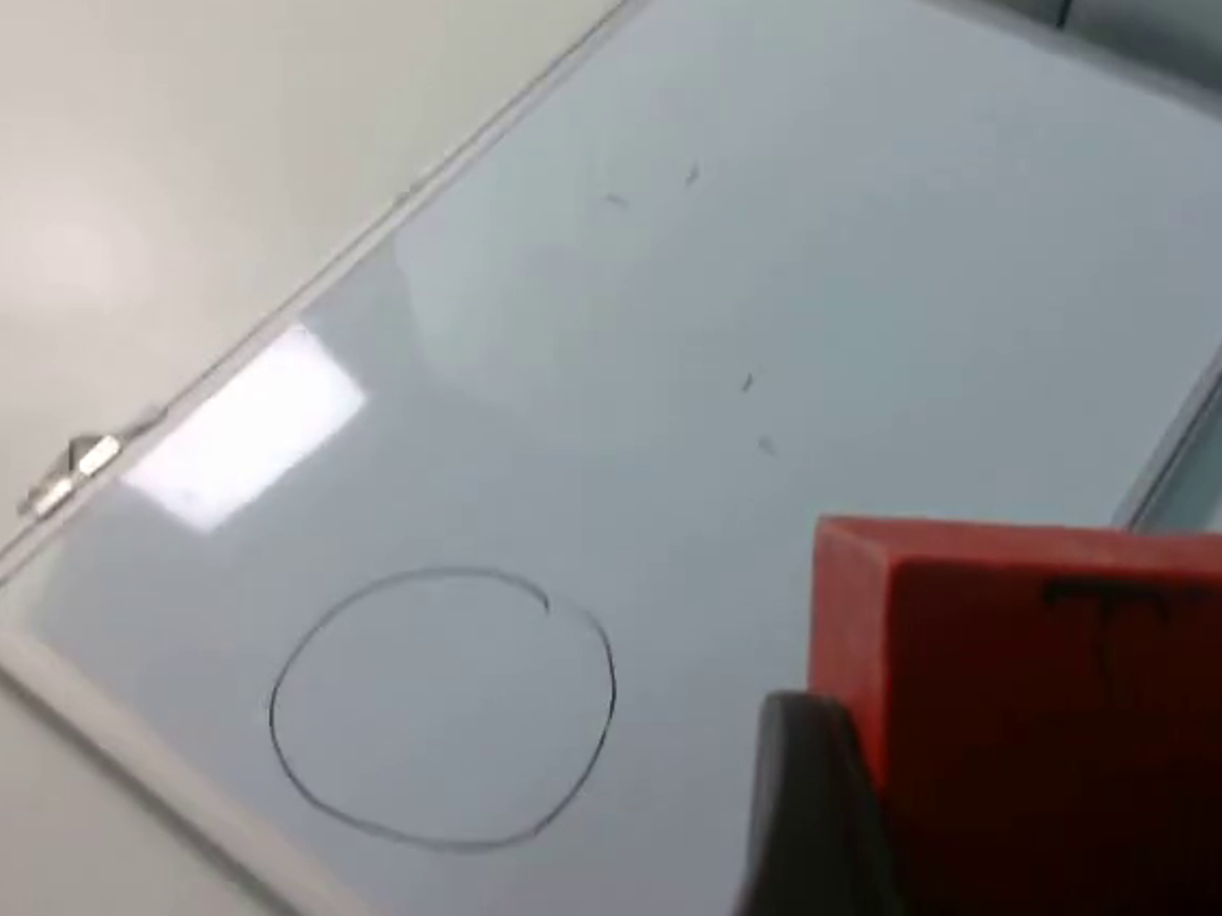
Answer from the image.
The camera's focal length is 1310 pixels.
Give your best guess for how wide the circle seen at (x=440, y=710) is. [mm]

133 millimetres

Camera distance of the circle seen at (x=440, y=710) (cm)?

51.5 centimetres

